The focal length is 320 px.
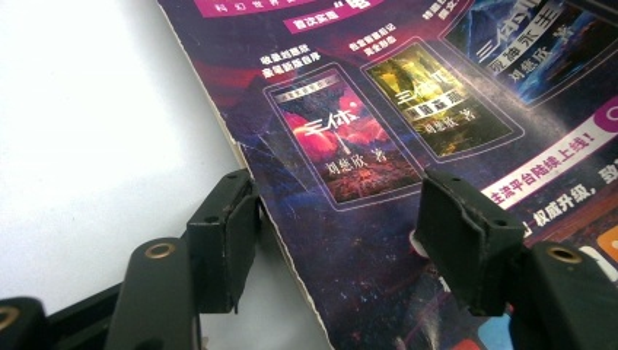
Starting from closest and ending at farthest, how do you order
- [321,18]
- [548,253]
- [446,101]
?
[548,253], [446,101], [321,18]

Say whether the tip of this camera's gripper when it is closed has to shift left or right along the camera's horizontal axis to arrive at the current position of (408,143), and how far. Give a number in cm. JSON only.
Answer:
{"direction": "right", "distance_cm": 2.6}

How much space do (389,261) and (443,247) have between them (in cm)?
1.5

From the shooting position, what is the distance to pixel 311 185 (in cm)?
9.6

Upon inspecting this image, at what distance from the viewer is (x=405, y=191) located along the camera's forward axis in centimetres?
9.9

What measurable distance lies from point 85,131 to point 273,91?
0.07m

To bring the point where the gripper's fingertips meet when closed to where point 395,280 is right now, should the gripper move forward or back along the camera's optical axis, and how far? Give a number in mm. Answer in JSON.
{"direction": "back", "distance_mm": 28}

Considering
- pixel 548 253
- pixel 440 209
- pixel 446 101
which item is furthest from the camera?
pixel 446 101

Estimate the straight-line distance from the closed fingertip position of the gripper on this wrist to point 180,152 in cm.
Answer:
6.1

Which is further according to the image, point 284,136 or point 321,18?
point 321,18

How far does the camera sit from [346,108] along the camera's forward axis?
0.390ft

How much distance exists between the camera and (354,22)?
0.520ft

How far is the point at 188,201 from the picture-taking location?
0.11 m

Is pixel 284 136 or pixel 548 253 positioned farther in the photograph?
pixel 284 136

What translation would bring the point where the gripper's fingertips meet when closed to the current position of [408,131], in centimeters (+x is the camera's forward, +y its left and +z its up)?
(0.2, -2.7, 2.3)

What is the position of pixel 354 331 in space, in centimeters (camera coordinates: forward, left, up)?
(7.8, -1.1, -3.9)

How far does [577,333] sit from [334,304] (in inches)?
1.89

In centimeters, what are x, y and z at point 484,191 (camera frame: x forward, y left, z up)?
(10.3, -5.7, -0.5)

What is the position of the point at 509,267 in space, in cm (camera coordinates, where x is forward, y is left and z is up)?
(6.5, -4.1, -1.9)

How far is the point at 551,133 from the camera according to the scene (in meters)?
0.12

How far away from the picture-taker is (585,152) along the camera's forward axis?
11.9 centimetres

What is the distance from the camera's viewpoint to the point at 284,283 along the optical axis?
9.2cm

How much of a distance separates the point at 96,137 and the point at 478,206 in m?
0.13

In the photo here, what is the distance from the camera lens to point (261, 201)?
0.299ft

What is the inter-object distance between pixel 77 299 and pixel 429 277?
100 millimetres

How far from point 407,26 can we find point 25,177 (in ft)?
0.57
